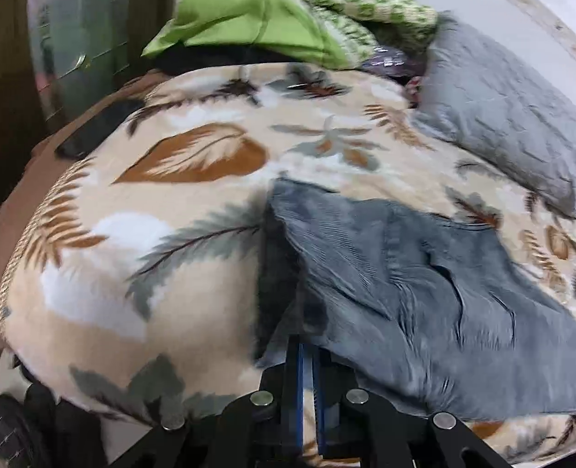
Estimate how far the leaf-patterned blanket at pixel (166, 239) lies from the point at (483, 208) in the physical scene. I need it in cm. Number only.
47.3
Estimate how far the grey pillow at pixel (502, 114) lies from the point at (70, 205) in the physical scene. I need it in cm. Number only.
76.2
Estimate how far the point at (94, 327) lies from the point at (204, 118) in the physical scene. I need it in cm. Number only.
28.3
